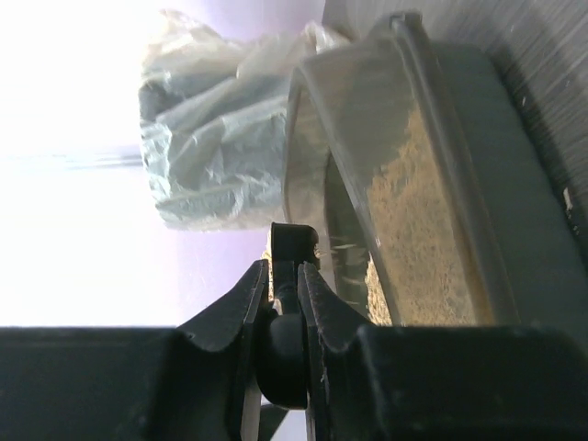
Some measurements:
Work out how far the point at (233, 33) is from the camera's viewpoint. 0.658 metres
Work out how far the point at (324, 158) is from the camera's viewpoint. 0.376 metres
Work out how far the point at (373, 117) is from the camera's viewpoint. 0.177 metres
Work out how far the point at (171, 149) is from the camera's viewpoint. 0.409 metres
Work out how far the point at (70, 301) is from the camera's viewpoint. 0.888 metres
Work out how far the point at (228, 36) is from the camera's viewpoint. 0.663 metres
